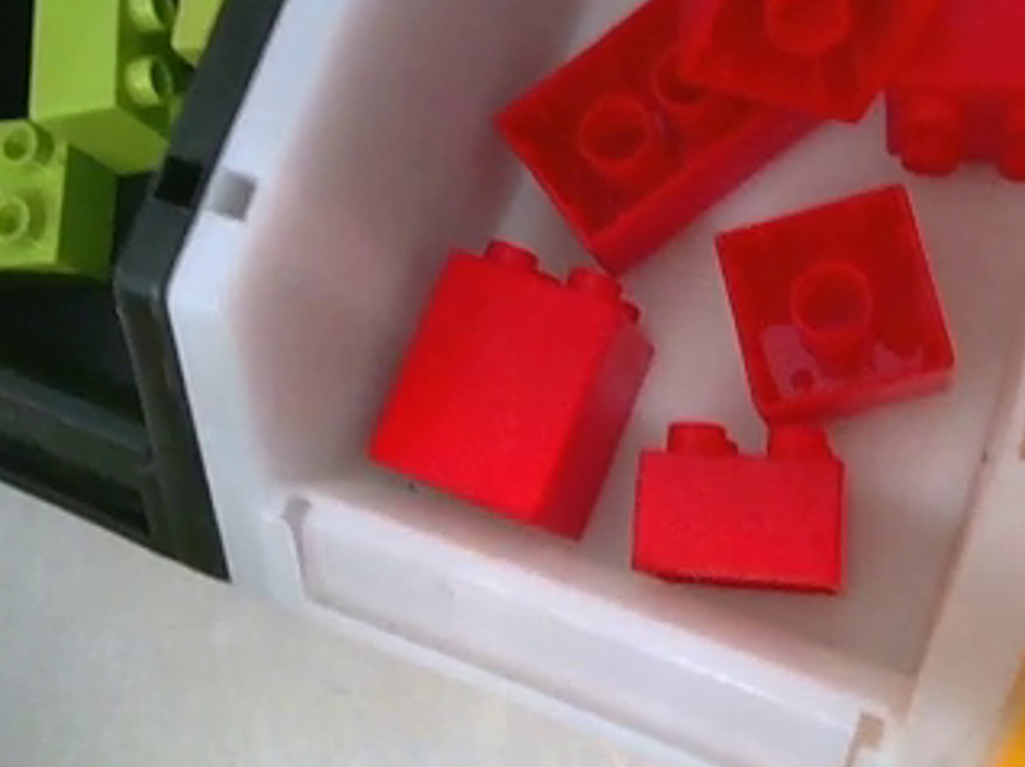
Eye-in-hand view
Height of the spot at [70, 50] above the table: 1.4 in
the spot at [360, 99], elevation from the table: 2.7 in
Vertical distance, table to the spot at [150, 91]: 1.2 in
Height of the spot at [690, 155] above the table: 0.8 in
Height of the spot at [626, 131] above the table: 0.8 in
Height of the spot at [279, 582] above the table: 1.5 in
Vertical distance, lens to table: 8.9 in
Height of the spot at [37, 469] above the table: 1.3 in
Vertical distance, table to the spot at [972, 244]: 0.0 in
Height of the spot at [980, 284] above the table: 0.0 in
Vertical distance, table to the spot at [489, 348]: 1.4 in
